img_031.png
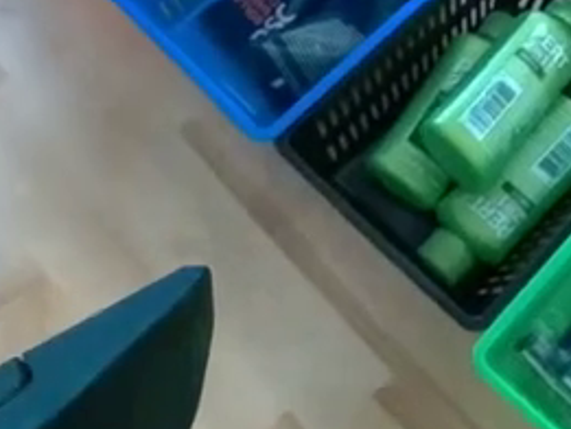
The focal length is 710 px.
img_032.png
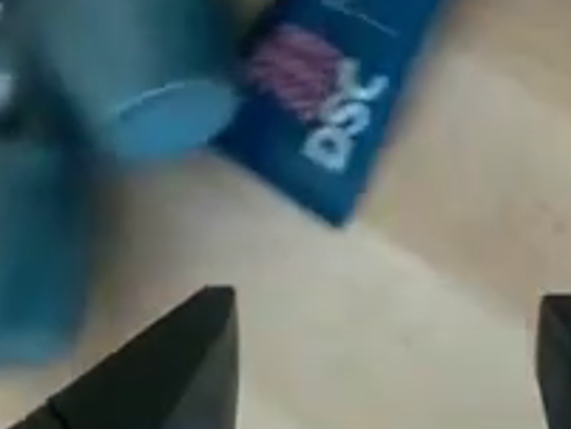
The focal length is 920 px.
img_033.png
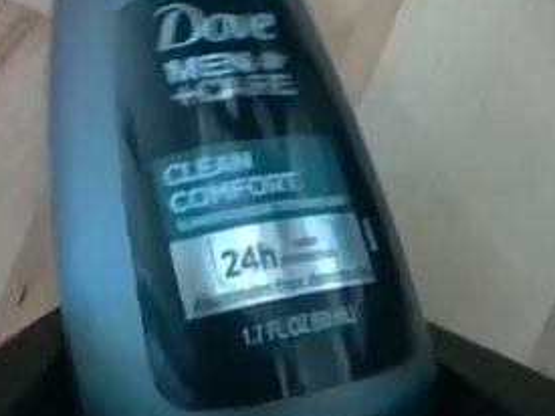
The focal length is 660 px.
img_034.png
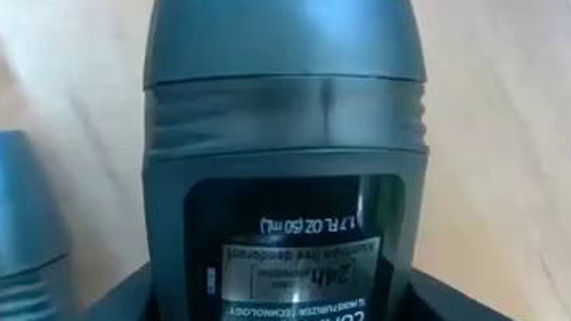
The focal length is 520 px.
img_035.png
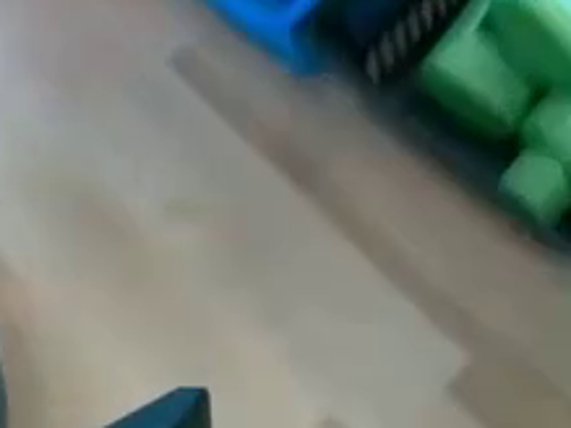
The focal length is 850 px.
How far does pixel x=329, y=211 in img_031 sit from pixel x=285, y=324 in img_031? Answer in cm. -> 5.6
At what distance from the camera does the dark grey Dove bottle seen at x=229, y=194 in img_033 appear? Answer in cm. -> 7.7
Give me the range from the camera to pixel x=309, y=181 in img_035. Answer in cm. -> 29.6
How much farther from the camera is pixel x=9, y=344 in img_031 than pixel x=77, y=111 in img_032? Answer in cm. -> 12.5
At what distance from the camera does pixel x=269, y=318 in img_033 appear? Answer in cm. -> 7.4
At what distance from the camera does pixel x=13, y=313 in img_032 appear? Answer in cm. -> 19.9
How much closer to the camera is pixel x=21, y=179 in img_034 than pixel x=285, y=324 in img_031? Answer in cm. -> 21.6
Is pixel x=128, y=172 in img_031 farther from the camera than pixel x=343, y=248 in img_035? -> yes
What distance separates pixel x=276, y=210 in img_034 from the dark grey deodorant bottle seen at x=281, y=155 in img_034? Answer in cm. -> 0.7
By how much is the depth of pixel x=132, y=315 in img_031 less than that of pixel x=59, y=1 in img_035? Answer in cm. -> 25.4
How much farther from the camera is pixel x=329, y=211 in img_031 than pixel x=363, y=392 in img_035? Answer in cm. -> 6.7
